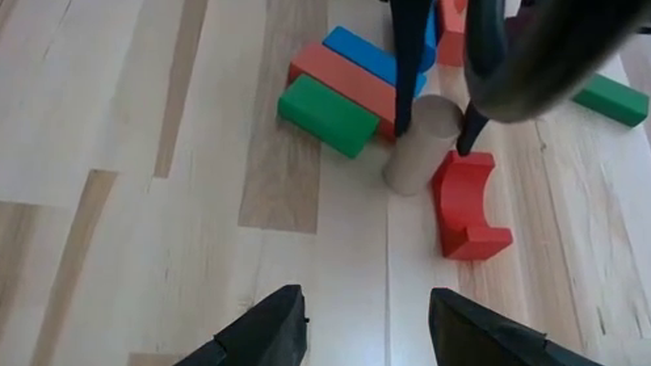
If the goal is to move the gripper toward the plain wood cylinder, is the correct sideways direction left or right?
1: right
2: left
1: right
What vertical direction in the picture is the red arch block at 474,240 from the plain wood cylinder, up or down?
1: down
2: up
1: down
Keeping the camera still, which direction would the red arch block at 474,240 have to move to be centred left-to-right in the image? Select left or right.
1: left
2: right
1: left
